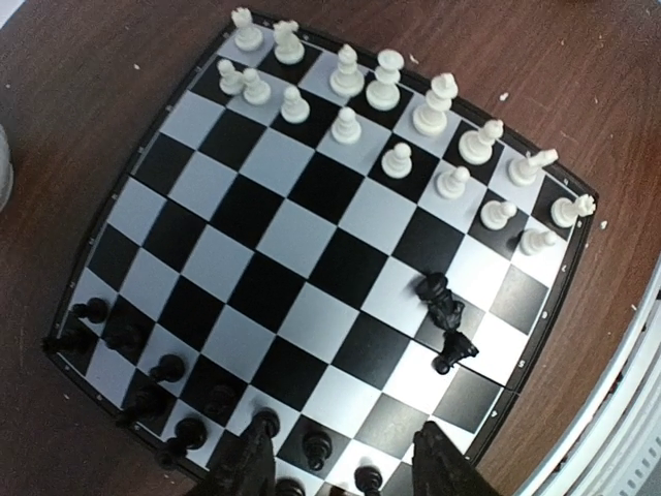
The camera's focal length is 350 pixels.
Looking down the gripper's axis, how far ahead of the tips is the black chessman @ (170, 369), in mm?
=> 64 mm along the approach axis.
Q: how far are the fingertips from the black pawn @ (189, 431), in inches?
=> My estimate: 4.6 in.
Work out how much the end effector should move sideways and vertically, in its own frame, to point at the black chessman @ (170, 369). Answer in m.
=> You'd move 0.094 m to the left and 0.037 m down.
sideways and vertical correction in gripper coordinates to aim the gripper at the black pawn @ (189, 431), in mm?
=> In the end effector's frame, pointing the fingers straight at the black pawn @ (189, 431) calls for a shift of 84 mm to the left and 67 mm down.
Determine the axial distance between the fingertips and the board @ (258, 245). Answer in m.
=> It's 0.104 m.
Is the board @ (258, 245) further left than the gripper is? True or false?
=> True
